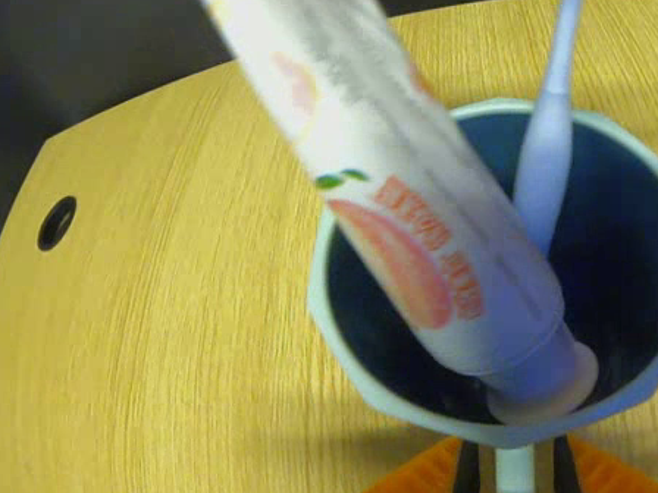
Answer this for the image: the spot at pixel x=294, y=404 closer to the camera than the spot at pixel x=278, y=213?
Yes
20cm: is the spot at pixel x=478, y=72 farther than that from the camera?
Yes
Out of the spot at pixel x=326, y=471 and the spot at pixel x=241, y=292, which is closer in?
spot at pixel x=326, y=471
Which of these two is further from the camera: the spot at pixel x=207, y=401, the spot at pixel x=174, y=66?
spot at pixel x=174, y=66
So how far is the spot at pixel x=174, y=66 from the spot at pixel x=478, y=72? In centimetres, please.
28.3
